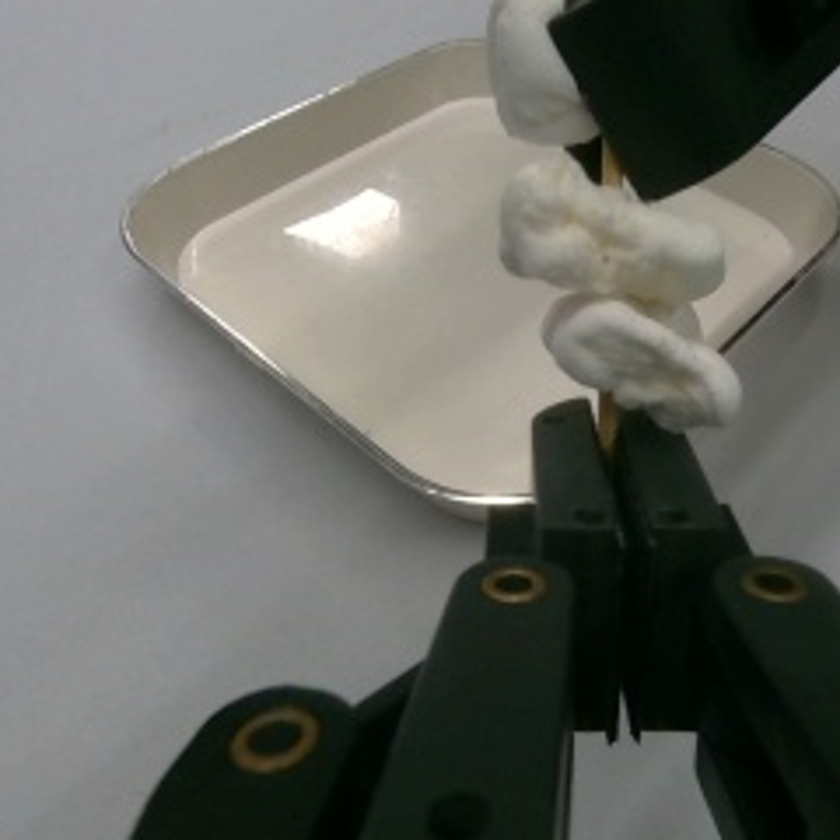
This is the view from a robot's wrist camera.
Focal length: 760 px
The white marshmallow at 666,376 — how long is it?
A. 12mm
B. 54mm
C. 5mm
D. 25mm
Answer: D
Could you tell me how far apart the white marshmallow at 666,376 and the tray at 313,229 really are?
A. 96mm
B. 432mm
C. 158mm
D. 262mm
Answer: C
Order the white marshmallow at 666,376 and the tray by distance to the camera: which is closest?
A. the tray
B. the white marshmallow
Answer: B
